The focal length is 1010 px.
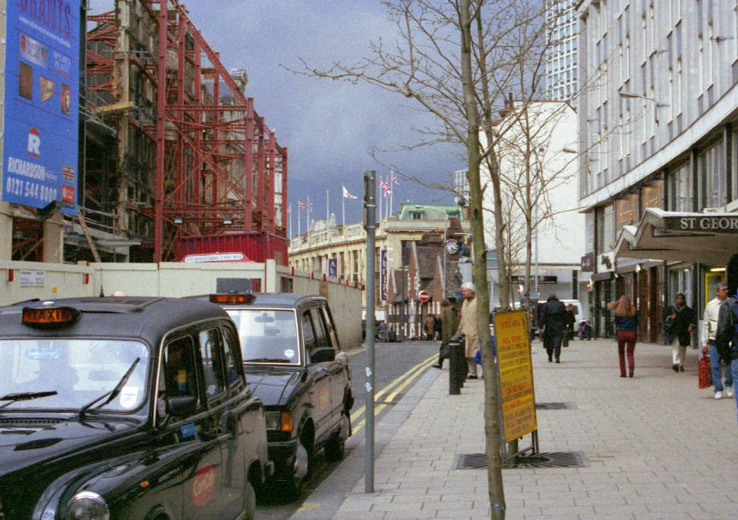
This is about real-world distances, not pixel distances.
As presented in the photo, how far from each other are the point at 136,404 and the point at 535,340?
165ft

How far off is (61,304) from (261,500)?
379 cm

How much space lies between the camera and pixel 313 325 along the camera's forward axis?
10.2 m

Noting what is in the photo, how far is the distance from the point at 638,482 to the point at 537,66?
509 centimetres

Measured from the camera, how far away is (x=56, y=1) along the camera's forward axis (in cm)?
3278

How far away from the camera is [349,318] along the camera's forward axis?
47.1 metres

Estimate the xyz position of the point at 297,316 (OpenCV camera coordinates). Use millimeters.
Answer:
(-688, 543, 9750)

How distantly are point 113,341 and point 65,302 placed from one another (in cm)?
61

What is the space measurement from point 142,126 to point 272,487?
140ft

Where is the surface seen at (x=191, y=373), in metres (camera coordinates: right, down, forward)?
(-1.01, 0.64, 5.74)

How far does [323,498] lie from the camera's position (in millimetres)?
8867

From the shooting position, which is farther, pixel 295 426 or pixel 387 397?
pixel 387 397

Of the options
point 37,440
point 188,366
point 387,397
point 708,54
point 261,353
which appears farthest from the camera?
point 708,54

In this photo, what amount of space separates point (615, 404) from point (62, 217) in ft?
81.0

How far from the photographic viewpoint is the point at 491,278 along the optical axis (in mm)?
56500

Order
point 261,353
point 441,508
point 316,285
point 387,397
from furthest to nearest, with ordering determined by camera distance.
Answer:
point 316,285
point 387,397
point 261,353
point 441,508

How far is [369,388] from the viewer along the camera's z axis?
888 cm

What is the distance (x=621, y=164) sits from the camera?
44125 millimetres

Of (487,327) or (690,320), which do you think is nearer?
(487,327)

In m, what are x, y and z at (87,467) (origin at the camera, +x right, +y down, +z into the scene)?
(-1.23, 0.90, 4.42)

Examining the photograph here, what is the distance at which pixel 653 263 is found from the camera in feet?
131

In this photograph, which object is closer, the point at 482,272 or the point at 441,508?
the point at 482,272

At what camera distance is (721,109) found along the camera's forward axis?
89.6 feet
